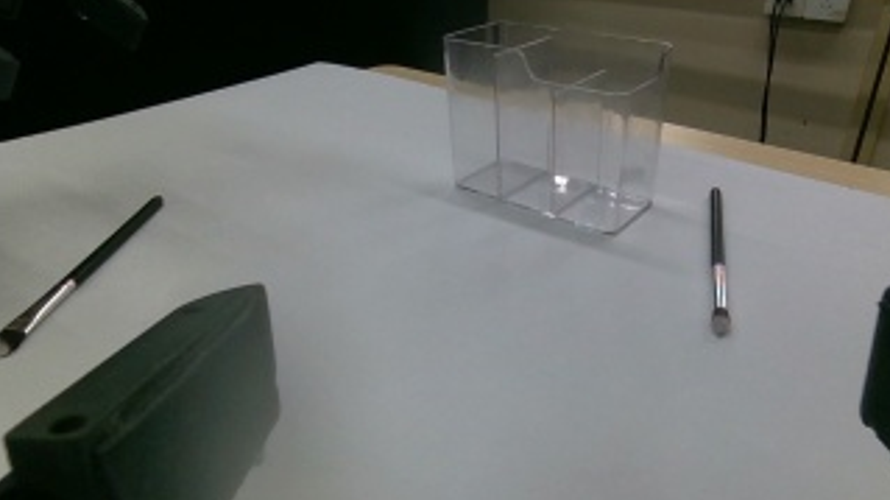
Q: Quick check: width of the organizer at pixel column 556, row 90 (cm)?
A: ~13.2 cm
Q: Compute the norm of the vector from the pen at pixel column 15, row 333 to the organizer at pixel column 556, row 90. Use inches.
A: ~11.5 in
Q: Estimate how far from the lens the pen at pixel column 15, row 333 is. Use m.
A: ~0.281 m
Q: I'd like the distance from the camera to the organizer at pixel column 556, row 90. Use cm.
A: ~33.4 cm
